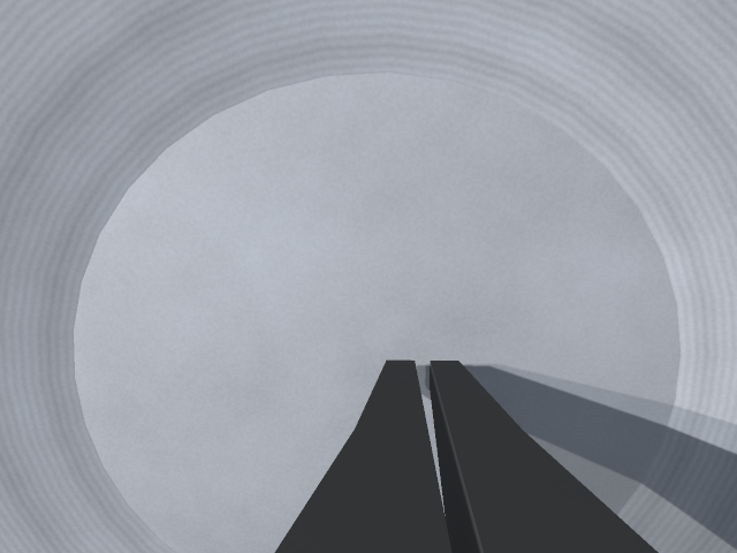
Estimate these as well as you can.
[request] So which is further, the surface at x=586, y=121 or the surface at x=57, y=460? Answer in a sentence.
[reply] I think the surface at x=57, y=460.
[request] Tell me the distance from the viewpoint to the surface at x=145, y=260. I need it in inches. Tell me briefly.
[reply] Roughly 5.2 inches.
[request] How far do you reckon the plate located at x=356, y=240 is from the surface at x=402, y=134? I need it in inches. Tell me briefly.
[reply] 1.0 inches
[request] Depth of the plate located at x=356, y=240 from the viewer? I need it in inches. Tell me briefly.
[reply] Approximately 5.1 inches.
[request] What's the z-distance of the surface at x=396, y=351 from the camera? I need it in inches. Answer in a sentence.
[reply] That's 5.5 inches.
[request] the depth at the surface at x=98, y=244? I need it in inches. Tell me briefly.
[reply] Roughly 5.2 inches.
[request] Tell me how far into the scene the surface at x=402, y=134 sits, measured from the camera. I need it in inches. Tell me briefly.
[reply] About 4.9 inches from the camera.
